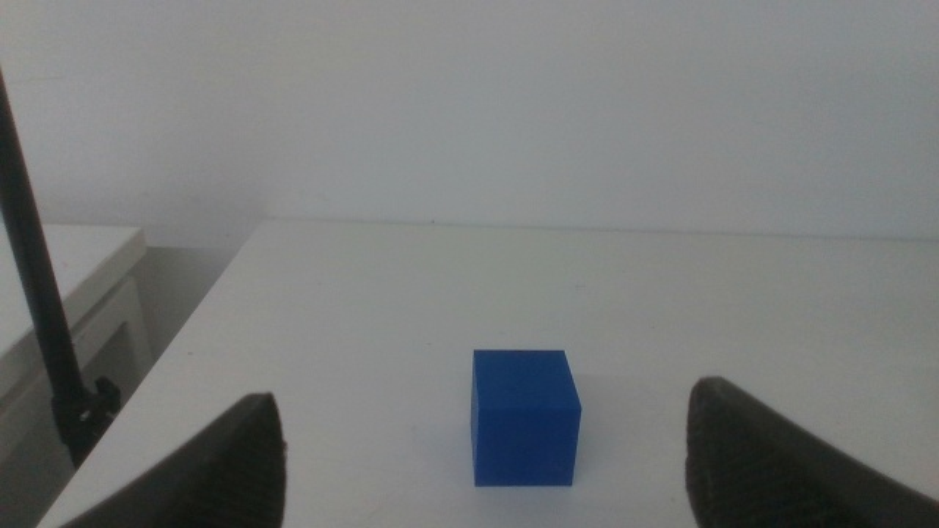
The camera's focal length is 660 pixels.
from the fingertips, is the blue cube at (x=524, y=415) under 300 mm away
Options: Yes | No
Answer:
Yes
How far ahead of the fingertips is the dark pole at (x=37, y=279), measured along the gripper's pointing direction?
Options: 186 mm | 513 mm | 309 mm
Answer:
309 mm
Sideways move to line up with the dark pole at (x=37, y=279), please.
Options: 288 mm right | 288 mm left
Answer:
288 mm left
